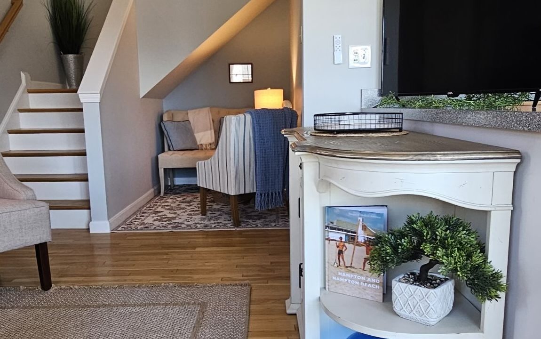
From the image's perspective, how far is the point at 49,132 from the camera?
3951 mm

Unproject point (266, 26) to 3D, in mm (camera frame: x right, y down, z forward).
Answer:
(-44, -1796, 5410)

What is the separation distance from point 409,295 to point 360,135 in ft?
1.68

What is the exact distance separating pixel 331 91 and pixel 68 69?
12.2 feet

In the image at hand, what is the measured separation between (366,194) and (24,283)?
2179 millimetres

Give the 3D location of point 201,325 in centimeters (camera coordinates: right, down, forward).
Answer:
(-30, 68, 187)

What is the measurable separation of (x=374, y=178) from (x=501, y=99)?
0.39m

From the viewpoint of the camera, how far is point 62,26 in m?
4.55

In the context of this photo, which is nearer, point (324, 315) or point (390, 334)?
point (390, 334)

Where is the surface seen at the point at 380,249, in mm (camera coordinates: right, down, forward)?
(290, 212, 1136)

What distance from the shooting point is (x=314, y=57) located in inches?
77.5

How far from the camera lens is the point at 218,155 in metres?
3.47

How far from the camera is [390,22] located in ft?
5.90

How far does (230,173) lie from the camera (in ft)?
11.2

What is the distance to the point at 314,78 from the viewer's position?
1993mm

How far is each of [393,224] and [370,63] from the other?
2.81 ft

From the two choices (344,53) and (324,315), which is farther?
(344,53)

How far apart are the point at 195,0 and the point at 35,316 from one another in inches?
127

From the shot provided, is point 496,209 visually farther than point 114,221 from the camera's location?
No

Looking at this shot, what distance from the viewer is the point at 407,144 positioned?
3.67 ft

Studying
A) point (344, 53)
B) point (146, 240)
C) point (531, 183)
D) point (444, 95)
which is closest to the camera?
point (531, 183)

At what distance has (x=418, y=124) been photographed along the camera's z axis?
1591mm

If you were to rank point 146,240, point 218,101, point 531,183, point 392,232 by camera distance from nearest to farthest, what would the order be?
point 531,183 < point 392,232 < point 146,240 < point 218,101
